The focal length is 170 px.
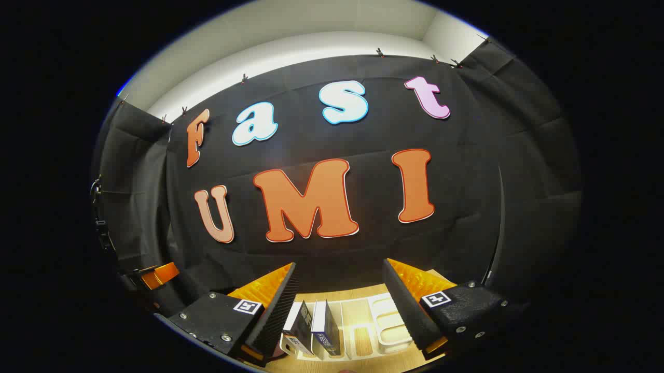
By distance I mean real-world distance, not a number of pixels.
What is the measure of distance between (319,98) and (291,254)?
71.7 cm

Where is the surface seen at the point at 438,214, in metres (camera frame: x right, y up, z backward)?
(0.436, -0.111, -0.583)

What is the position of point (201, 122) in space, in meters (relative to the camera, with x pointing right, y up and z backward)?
(-0.660, 0.389, -0.560)

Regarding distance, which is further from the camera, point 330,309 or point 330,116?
point 330,116

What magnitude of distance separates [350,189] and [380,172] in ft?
0.410

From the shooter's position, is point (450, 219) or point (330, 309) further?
point (450, 219)

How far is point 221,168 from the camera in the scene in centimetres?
57.0

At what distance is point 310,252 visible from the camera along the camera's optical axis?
0.598 m

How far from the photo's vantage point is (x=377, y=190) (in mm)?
569

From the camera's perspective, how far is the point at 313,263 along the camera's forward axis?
61.1 cm

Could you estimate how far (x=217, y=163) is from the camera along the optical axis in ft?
1.864

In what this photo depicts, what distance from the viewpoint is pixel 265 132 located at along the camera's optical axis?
578 mm

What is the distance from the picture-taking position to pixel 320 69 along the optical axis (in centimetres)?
56.4

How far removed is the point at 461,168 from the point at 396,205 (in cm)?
38.3

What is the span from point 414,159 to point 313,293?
823 mm

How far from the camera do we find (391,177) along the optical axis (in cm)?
56.5

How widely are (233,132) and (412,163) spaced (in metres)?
0.737

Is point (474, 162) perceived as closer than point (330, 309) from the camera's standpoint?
No

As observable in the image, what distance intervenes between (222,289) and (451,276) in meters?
1.285

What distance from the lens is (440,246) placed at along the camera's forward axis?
61.1 cm

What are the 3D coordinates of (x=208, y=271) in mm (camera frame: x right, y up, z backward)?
(-652, -475, -581)
